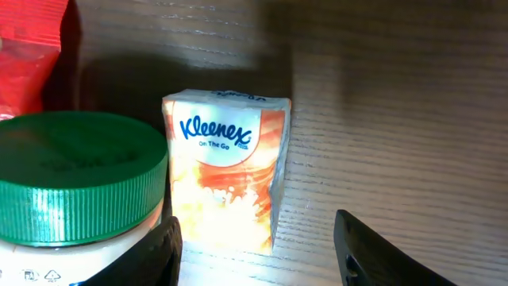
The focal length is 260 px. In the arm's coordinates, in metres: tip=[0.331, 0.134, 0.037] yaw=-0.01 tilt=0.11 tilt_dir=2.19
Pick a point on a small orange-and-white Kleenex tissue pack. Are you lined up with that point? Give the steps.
Small orange-and-white Kleenex tissue pack: at (226, 171)
Going straight down, the gripper lands at: (254, 210)
Error right in the image ≈ -0.011 m
Error up in the image ≈ 0.018 m
Image right, in the arm's axes = (cos(yaw), sin(yaw)) = (cos(-0.01), sin(-0.01)) = (1.000, -0.010)
Image up, in the arm's axes = (-sin(yaw), cos(yaw)) = (0.010, 1.000)
Move = error right × image right + error up × image up = -0.011 × (1.000, -0.010) + 0.018 × (0.010, 1.000) = (-0.011, 0.018) m
New position = tip + move = (0.331, 0.134) + (-0.011, 0.018) = (0.320, 0.152) m
Distance to move = √((-0.011)² + 0.018²) = 0.021 m
Lined up (within 0.02 m)? 0.021 ≥ 0.02, so no
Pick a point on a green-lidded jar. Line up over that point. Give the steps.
Green-lidded jar: at (75, 187)
Going straight down, the gripper lands at: (254, 210)
Error right in the image ≈ -0.056 m
Error up in the image ≈ 0.022 m
Image right, in the arm's axes = (cos(yaw), sin(yaw)) = (cos(-0.01), sin(-0.01)) = (1.000, -0.010)
Image up, in the arm's axes = (-sin(yaw), cos(yaw)) = (0.010, 1.000)
Move = error right × image right + error up × image up = -0.056 × (1.000, -0.010) + 0.022 × (0.010, 1.000) = (-0.056, 0.023) m
New position = tip + move = (0.331, 0.134) + (-0.056, 0.023) = (0.275, 0.157) m
Distance to move = √((-0.056)² + 0.023²) = 0.061 m
Lined up to begin with (within 0.02 m)? 0.061 ≥ 0.02, so no
